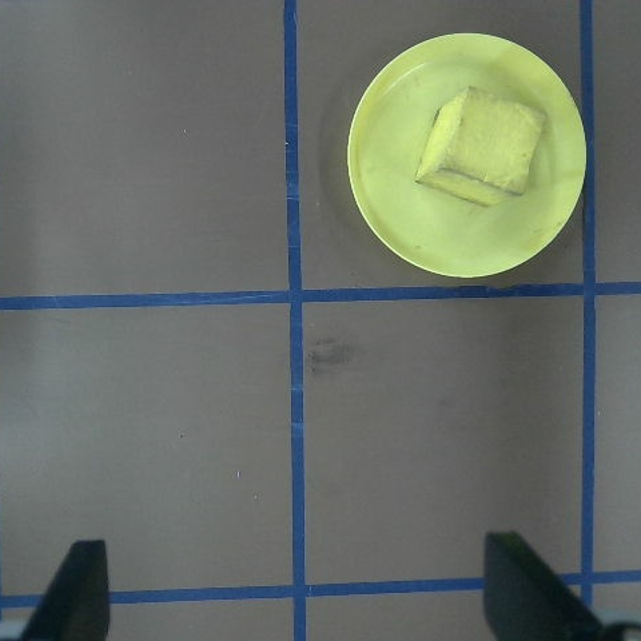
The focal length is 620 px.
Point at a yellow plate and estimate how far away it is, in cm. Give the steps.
Pixel: (450, 237)
Opposite edges: (443, 36), (490, 273)
Size in pixels = √((490 - 443)² + (273 - 36)²) = 242 px
True size ≈ 18.4 cm
Distance from the camera = focal length · true size / size in pixels = 620 · 18.4 / 242 = 47.1 cm
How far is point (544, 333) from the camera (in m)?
0.496
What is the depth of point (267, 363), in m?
0.490
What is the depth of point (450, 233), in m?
0.485
